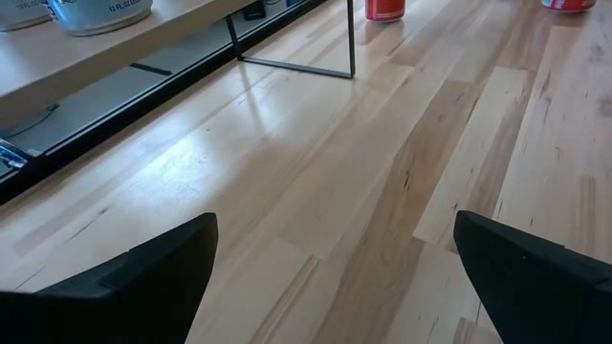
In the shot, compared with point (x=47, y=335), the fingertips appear higher.
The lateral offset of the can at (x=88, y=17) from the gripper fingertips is 13.3 cm left.
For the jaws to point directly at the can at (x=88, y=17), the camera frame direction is up.
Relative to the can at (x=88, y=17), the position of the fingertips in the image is lower.
